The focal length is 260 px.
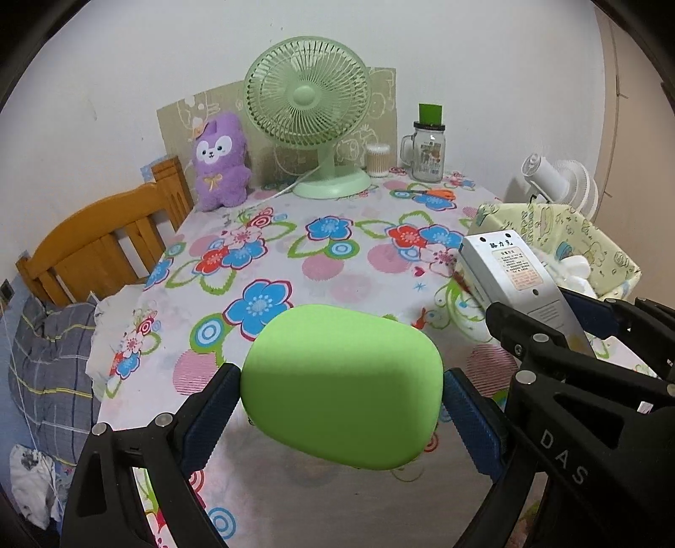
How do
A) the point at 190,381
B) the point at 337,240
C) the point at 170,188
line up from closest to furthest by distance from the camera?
the point at 190,381 → the point at 337,240 → the point at 170,188

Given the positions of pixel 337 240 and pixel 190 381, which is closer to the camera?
pixel 190 381

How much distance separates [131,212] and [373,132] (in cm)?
68.3

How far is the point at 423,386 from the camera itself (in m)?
0.102

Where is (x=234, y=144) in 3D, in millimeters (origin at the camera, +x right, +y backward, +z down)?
(-228, -459, -325)

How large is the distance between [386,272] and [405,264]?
0.100 ft

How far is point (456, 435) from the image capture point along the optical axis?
16.8 cm

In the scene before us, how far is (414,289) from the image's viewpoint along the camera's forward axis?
0.946 feet

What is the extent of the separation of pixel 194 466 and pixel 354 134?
2.251ft

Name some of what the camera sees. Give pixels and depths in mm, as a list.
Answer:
- flowered tablecloth (271, 253): 365 mm
- rounded lime-green case (343, 386): 103 mm

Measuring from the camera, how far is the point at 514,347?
93 millimetres

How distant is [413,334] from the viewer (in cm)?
11.9

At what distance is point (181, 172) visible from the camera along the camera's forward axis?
51.1 cm

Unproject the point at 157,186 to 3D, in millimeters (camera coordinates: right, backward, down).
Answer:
(-457, -489, -271)

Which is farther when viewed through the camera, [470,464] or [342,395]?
[470,464]

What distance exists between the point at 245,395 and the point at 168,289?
0.316 meters

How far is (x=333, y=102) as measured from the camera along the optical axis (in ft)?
1.086

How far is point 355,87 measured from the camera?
0.319 m
